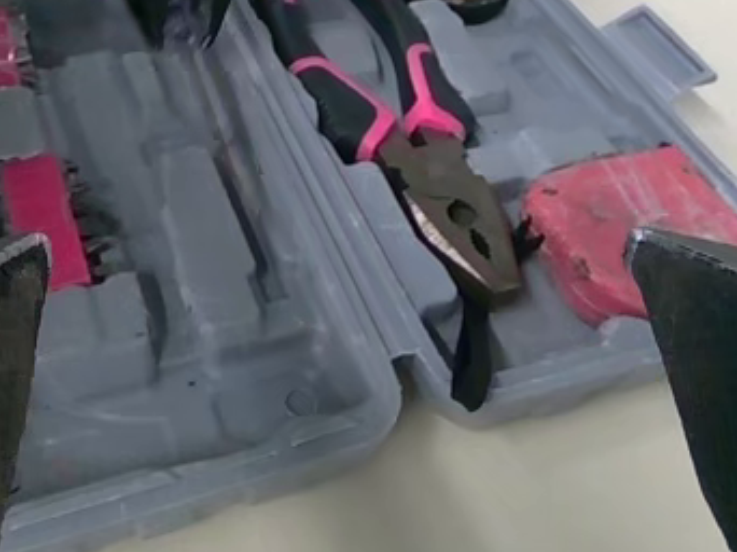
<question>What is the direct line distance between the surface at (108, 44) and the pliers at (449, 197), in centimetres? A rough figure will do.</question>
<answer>13 centimeters</answer>
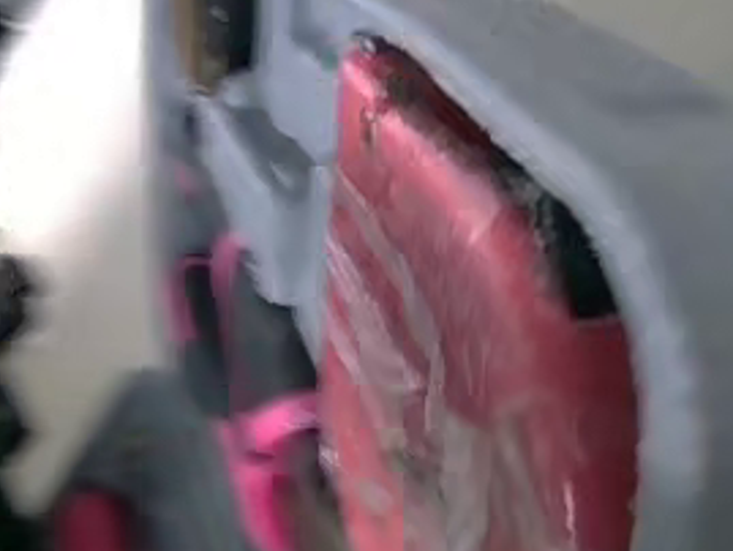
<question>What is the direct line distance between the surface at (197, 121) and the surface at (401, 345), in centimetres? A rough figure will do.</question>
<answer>10 centimeters</answer>
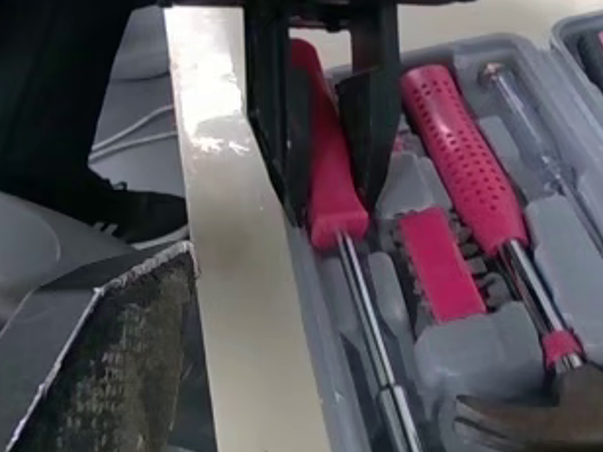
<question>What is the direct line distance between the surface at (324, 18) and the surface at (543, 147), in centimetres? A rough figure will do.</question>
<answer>10 centimeters</answer>
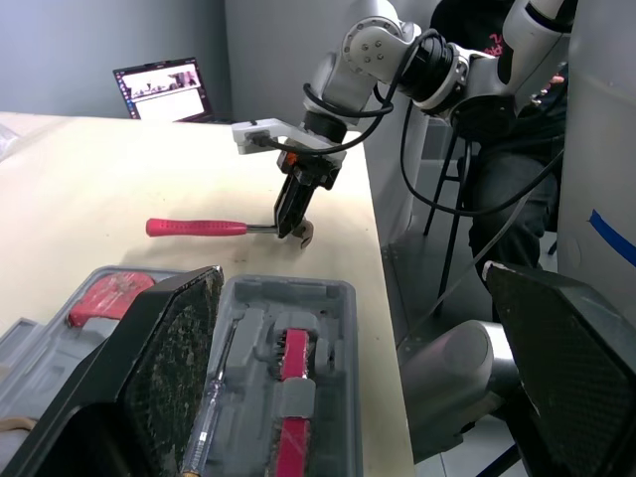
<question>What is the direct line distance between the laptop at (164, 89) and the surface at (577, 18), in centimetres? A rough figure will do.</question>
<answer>108 centimeters</answer>
